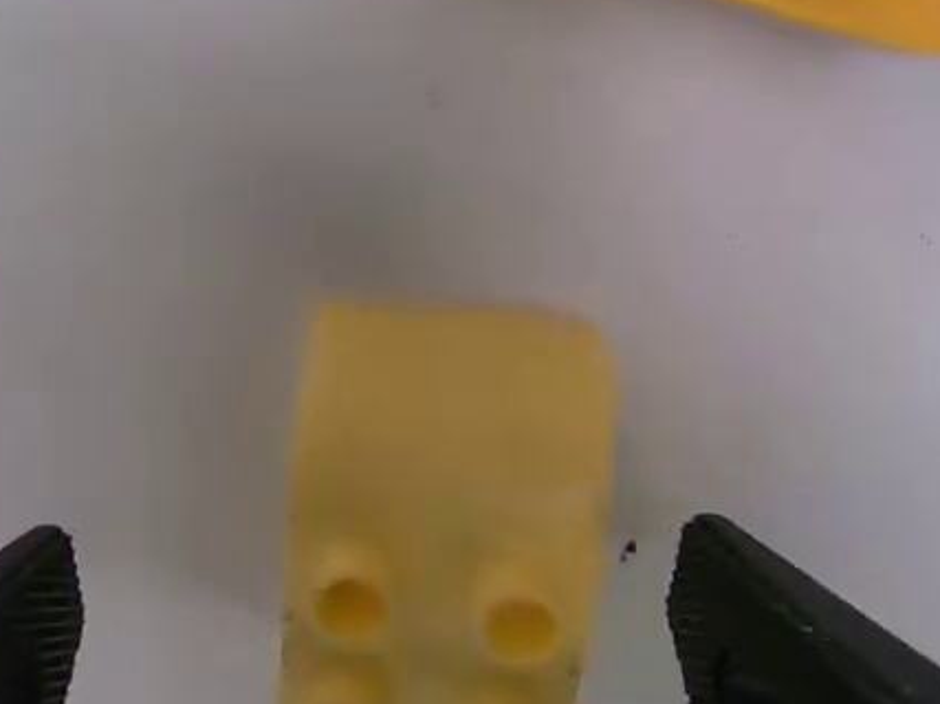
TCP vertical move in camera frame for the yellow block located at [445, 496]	up
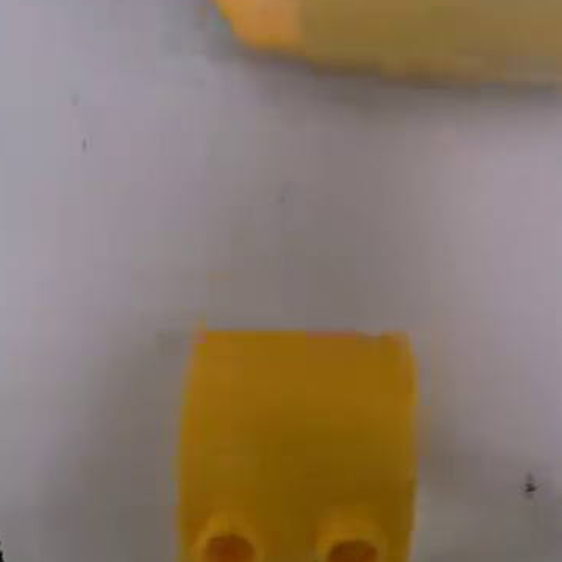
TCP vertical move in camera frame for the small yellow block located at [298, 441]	up
